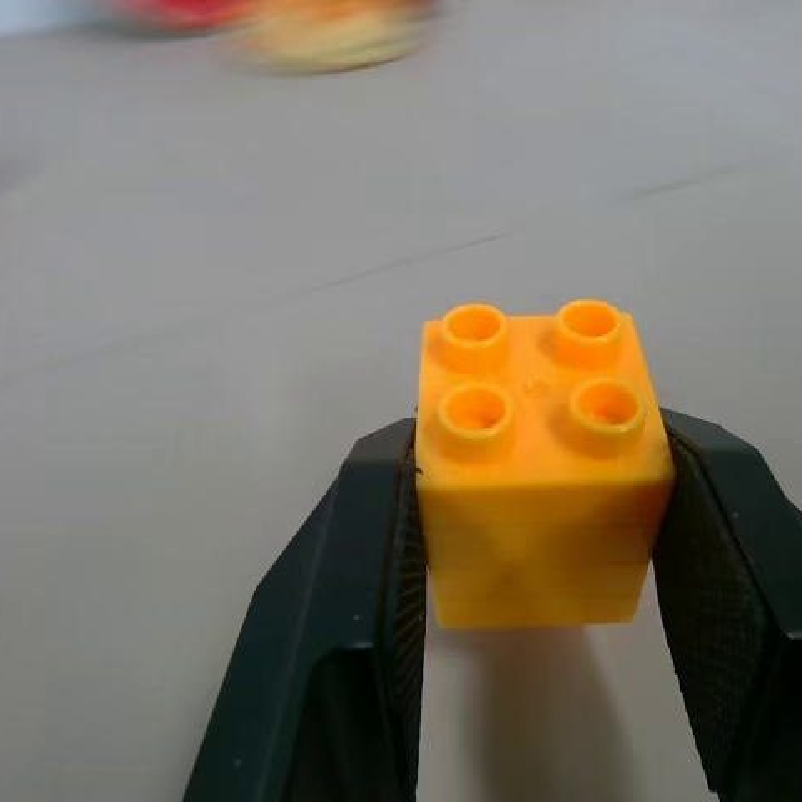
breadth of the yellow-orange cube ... 3.0 centimetres
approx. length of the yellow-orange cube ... 4.8 centimetres
